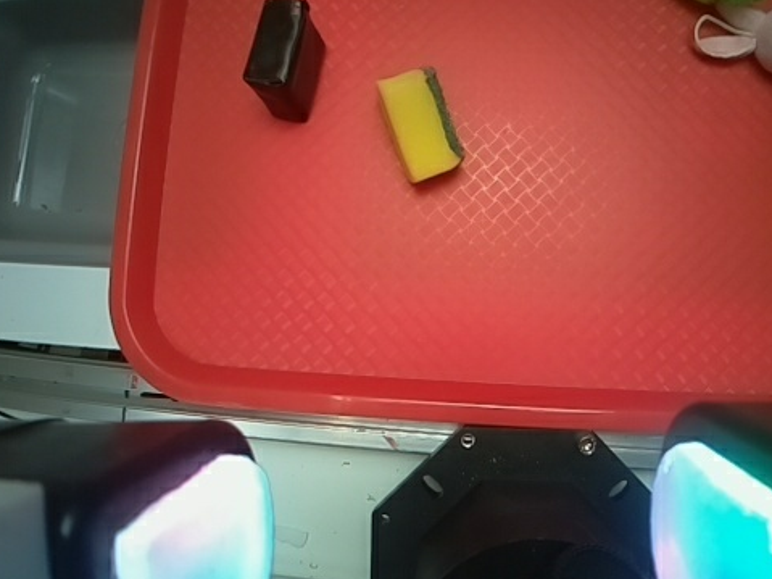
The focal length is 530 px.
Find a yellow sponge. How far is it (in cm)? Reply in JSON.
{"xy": [421, 123], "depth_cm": 27.0}
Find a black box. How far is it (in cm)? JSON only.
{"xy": [284, 57], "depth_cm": 26.6}
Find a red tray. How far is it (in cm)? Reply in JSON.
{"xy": [500, 384], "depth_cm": 28.2}
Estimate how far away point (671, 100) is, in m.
0.29
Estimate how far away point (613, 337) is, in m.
0.28
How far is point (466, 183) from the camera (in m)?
0.29
